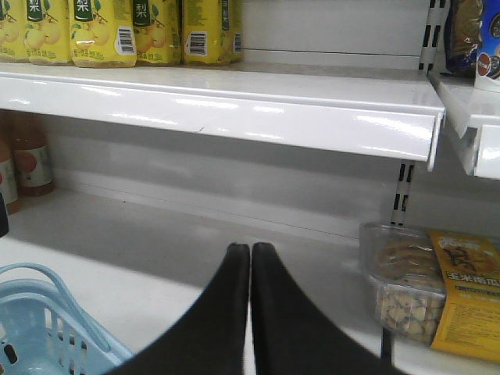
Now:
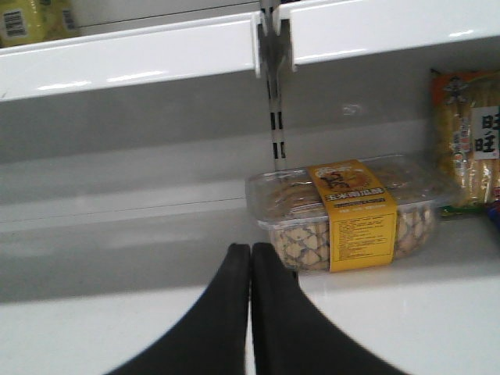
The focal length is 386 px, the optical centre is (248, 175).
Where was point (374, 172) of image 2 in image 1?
out of view
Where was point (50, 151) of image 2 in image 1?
[189, 148]
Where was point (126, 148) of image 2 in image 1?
[254, 163]
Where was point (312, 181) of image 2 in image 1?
[432, 249]
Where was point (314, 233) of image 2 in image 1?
[424, 306]
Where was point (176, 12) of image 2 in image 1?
[335, 52]
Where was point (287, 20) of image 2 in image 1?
[474, 129]
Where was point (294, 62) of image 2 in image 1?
[474, 172]
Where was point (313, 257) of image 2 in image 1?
[416, 327]
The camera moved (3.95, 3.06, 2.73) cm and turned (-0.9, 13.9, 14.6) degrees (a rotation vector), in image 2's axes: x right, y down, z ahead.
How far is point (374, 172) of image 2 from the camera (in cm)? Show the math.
In image 1: out of view, so can't triangulate
Depth by eye ≈ 49.1 cm
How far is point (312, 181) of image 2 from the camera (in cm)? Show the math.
In image 1: (432, 249)
Lens distortion: small
Without the rotation = (432, 249) rotated by (0.9, -13.9, -14.6) degrees = (338, 204)
Shift in x = 338 − 312 = 26 px
Pixels from centre = 338 − 248 = 90 px
Depth = (focal length × move right − pixels from centre × move ahead) / shift = (386 × 3.95 − 90 × 2.73) / 26 = (1524.7 − 245.7) / 26 = 1279 / 26 = 49.2 cm
